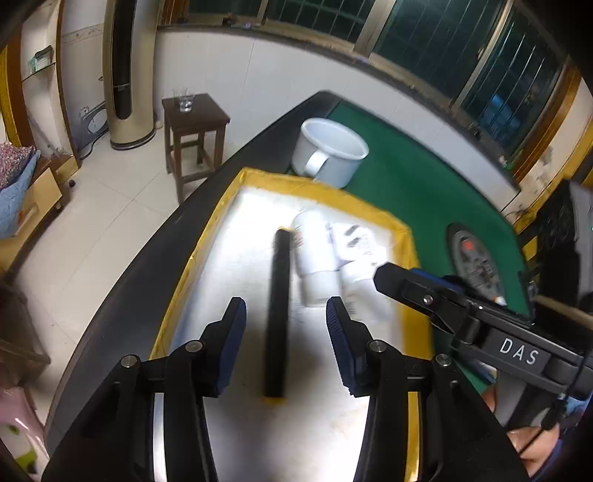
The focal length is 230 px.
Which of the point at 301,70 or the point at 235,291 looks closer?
the point at 235,291

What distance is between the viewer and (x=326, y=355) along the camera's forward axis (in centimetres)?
15.1

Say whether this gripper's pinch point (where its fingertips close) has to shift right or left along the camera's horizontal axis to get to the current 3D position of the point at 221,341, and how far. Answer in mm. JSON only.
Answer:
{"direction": "left", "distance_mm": 24}

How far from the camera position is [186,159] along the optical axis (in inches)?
49.05

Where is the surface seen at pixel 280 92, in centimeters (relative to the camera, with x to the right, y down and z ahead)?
(-3.1, -88.1, 111.3)

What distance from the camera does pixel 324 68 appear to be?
936 mm

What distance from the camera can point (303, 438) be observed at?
4.45 inches

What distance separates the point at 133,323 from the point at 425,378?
17.5 cm

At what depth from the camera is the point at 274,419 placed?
117mm

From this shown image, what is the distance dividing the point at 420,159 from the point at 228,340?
0.594 metres

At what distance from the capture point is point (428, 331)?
0.154 m

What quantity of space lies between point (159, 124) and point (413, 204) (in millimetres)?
1808

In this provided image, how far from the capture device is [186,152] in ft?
4.191

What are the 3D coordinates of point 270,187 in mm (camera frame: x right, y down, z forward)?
(-14, -53, 211)

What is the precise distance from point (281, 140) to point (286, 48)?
107.6 centimetres

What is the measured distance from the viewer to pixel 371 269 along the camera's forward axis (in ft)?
0.584

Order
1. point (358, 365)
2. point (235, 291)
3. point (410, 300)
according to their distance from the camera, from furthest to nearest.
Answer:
point (235, 291), point (410, 300), point (358, 365)

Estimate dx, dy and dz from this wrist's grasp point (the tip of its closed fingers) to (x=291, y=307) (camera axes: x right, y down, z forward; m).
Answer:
(0.005, 0.011, 0.032)

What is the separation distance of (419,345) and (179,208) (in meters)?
0.244

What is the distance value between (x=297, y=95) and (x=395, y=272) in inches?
51.56

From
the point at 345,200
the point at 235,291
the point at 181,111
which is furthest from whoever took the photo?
the point at 181,111

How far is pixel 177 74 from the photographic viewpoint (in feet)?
3.623

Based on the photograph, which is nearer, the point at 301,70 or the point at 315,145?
the point at 315,145

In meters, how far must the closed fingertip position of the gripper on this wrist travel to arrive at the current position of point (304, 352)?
0.047

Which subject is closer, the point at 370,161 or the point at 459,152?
the point at 370,161

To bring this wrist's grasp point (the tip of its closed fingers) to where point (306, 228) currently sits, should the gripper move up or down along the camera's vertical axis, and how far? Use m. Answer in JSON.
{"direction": "up", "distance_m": 0.047}

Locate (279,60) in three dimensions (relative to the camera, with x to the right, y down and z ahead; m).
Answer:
(-0.033, -1.012, 0.960)
